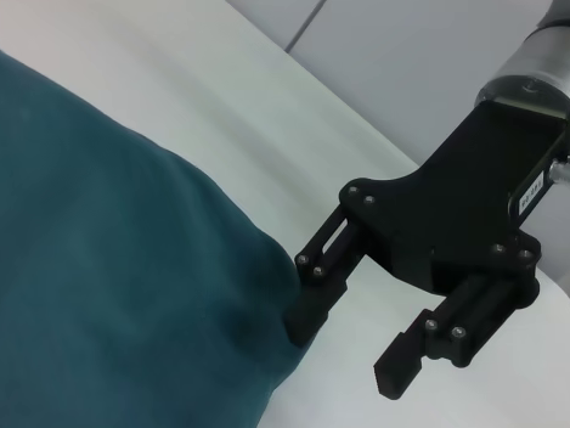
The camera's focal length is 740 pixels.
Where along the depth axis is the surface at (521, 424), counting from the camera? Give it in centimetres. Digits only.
50.3
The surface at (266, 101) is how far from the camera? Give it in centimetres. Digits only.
66.4
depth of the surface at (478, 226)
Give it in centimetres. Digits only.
29.0
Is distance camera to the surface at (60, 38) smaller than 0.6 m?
Yes.
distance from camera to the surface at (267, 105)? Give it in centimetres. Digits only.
65.8
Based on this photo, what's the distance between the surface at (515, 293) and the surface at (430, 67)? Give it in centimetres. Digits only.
53.9
